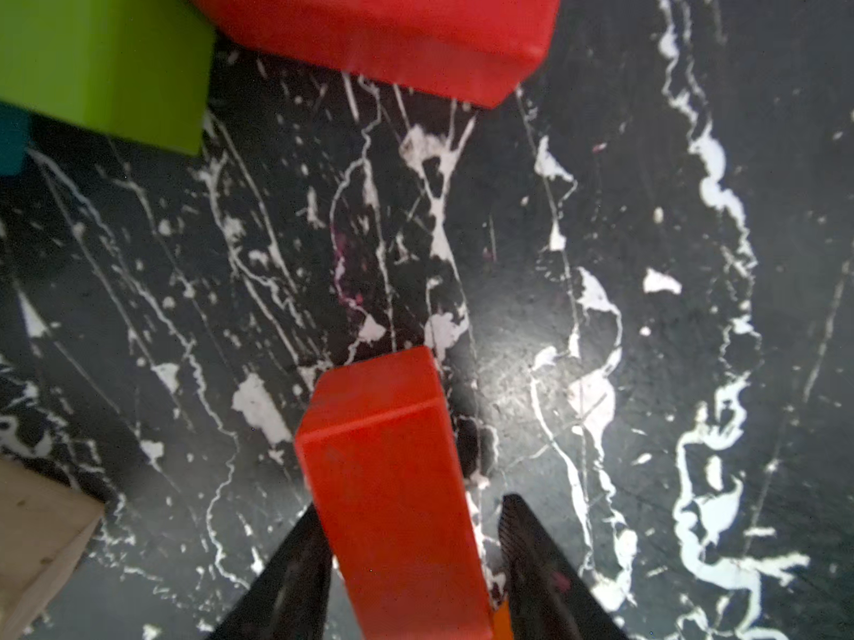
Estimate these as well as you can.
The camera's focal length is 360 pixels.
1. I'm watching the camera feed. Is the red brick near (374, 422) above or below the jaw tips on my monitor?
Above
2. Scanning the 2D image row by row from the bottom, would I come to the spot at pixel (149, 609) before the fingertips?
Yes
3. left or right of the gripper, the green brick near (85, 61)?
Left
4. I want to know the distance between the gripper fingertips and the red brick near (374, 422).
45 millimeters
